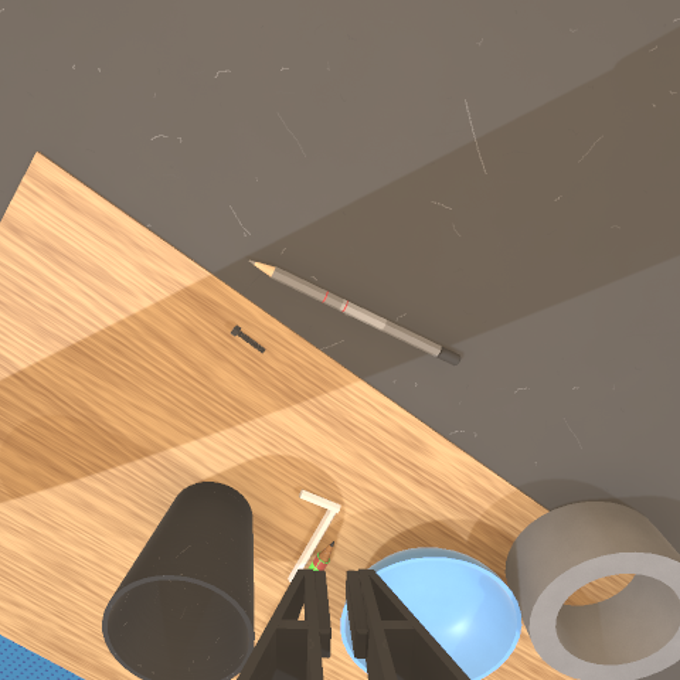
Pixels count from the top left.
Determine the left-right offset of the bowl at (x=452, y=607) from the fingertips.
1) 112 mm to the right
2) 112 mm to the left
1
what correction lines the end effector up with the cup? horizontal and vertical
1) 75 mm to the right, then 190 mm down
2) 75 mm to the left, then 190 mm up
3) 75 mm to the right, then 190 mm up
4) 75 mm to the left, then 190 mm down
4
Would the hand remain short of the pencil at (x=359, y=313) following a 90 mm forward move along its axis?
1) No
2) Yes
2
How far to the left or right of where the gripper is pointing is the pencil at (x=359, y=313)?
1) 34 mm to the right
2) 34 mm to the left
1
